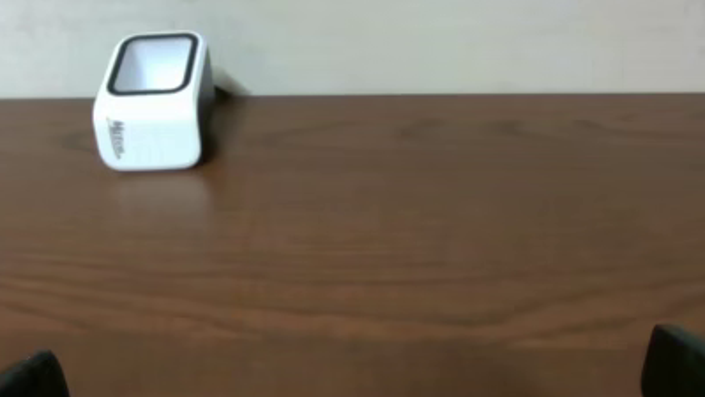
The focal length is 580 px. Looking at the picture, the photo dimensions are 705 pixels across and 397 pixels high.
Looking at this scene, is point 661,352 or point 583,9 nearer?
point 661,352

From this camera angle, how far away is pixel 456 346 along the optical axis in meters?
0.317

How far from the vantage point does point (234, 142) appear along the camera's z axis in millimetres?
532

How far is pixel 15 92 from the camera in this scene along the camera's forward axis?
64.8 centimetres

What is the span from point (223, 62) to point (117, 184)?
19.6 centimetres

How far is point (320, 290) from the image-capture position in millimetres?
358

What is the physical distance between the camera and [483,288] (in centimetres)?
35.5

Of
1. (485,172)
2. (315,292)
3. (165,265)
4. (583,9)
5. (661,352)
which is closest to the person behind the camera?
(661,352)

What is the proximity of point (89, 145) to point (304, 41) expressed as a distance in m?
0.235

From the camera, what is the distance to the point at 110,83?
0.475 metres

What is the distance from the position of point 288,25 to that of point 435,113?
6.83 inches

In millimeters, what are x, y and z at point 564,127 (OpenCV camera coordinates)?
(196, -66, 532)

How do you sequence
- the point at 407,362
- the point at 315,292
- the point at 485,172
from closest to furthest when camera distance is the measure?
1. the point at 407,362
2. the point at 315,292
3. the point at 485,172

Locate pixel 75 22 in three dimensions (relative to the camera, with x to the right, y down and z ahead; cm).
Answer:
(-29.4, -18.7, 59.3)

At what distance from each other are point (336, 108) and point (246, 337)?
1.028 feet

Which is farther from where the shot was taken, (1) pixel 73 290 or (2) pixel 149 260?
(2) pixel 149 260

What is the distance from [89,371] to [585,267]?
30.1 cm

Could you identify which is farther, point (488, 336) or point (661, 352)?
point (488, 336)

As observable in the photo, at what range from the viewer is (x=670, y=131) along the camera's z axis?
51.8 centimetres

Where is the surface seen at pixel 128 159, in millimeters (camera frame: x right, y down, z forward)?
(-191, -33, 483)

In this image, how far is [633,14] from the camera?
0.540 m

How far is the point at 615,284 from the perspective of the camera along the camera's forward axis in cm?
35.5

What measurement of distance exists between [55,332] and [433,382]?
220mm
